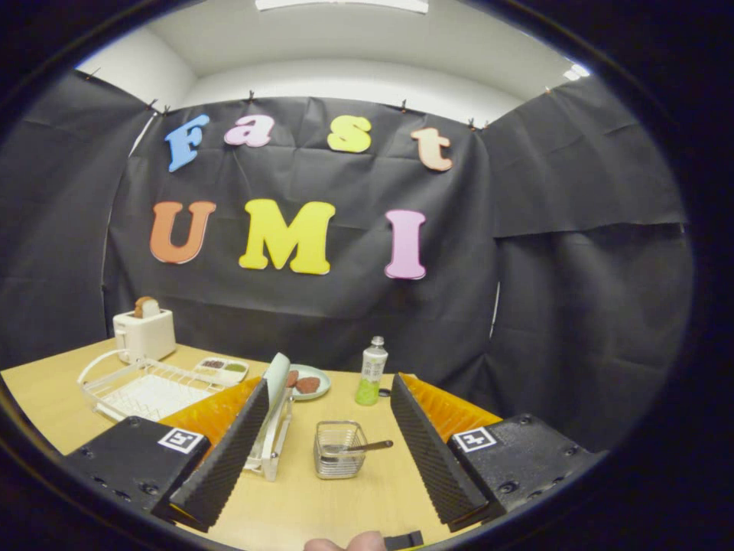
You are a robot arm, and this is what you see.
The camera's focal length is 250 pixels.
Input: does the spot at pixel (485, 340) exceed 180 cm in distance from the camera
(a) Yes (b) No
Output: b
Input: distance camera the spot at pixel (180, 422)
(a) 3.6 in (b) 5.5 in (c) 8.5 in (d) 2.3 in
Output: d
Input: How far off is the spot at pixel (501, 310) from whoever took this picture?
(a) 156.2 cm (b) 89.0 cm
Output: b
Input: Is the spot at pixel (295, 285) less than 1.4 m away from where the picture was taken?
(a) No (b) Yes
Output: b
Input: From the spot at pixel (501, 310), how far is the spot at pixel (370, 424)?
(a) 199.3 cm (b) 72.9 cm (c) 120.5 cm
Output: b
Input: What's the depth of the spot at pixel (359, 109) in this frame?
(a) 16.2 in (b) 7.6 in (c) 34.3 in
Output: c
